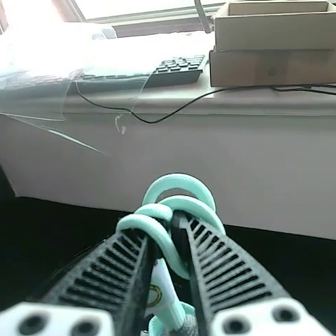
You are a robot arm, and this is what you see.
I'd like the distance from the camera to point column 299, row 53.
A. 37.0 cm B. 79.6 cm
A. 37.0 cm
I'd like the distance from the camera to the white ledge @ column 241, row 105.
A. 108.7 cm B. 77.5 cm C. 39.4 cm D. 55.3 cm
C. 39.4 cm
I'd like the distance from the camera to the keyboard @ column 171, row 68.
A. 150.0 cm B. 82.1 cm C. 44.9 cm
C. 44.9 cm
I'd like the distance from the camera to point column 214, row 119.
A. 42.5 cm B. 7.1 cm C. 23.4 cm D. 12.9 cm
A. 42.5 cm
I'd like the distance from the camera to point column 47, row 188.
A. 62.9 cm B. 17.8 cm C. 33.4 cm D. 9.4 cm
A. 62.9 cm
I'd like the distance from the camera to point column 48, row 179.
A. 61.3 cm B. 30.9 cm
A. 61.3 cm
